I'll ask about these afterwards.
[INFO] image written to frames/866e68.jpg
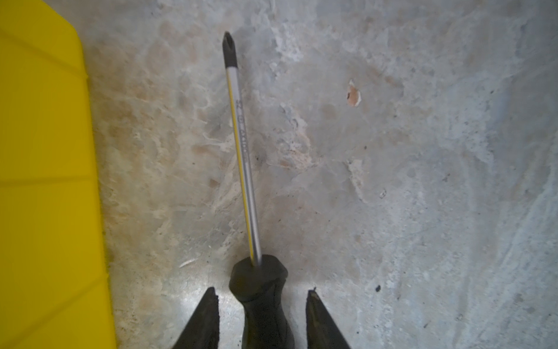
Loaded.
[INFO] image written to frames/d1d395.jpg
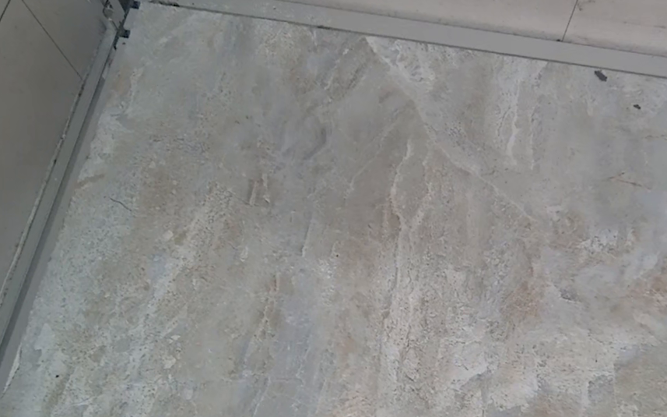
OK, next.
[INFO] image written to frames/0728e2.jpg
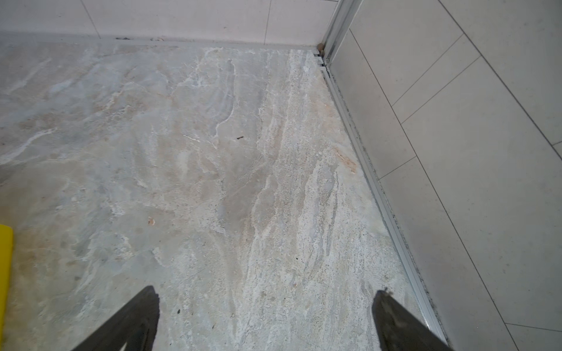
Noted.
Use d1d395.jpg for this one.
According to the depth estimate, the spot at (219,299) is 36.5cm from the camera.
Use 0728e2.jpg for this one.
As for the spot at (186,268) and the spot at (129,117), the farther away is the spot at (129,117).
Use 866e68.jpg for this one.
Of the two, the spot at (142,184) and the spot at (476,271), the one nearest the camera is the spot at (142,184).
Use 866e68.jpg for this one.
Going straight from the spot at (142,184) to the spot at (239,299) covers 7.3cm.
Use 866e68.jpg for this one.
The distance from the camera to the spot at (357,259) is 11.7cm.
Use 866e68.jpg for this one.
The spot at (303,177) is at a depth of 11.0cm.
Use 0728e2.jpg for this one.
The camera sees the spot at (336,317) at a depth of 25.0cm.
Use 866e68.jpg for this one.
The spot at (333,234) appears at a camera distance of 11.4cm.
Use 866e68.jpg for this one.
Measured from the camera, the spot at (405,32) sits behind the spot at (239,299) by 2.4cm.
